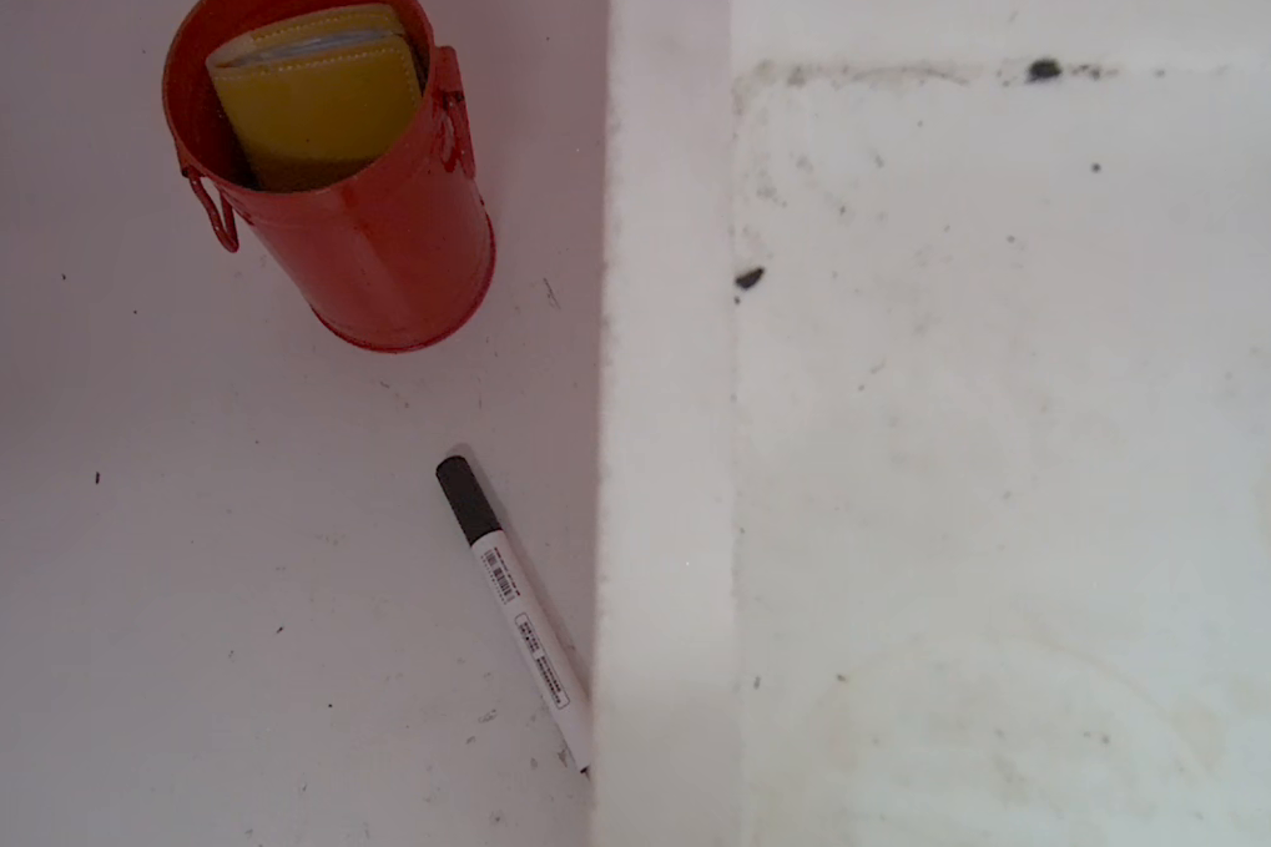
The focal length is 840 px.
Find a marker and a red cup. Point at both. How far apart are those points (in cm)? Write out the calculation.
Marker: at (520, 601), depth ≈ 35.2 cm
Red cup: at (379, 243), depth ≈ 31.4 cm
Difference across the image ≈ 13.7 cm
Depth difference = 35.2 - 31.4 = 3.8 cm
Total distance = √(difference across the image² + depth difference²) = √(13.7² + 3.8²) = 14.2 cm
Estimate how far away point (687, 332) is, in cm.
9.7
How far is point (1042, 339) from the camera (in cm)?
12.7
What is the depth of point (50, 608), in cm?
35.8
